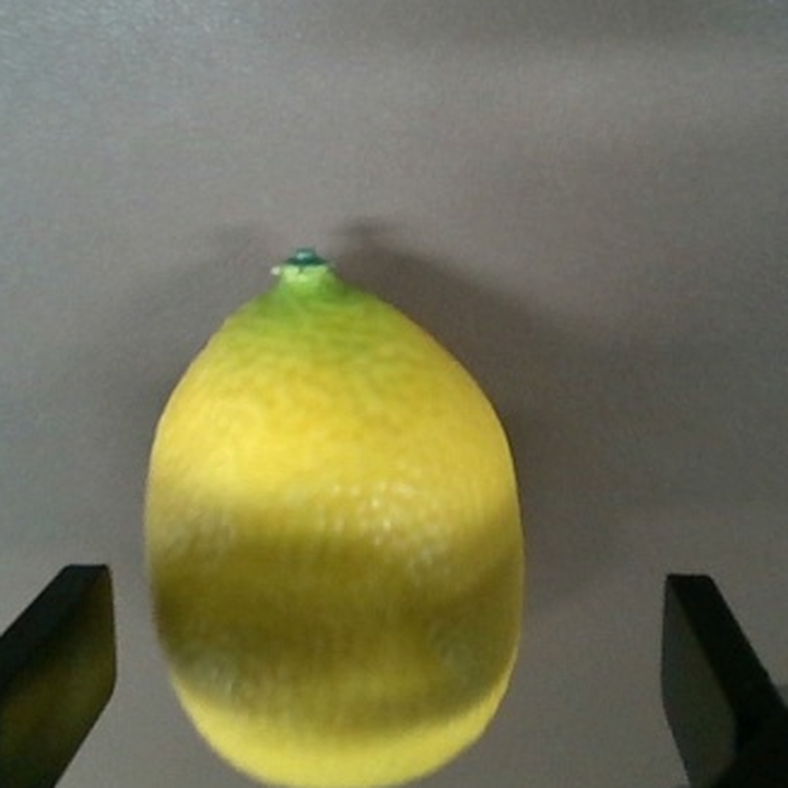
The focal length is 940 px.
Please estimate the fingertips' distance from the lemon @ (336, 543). Approximately 0.039 m
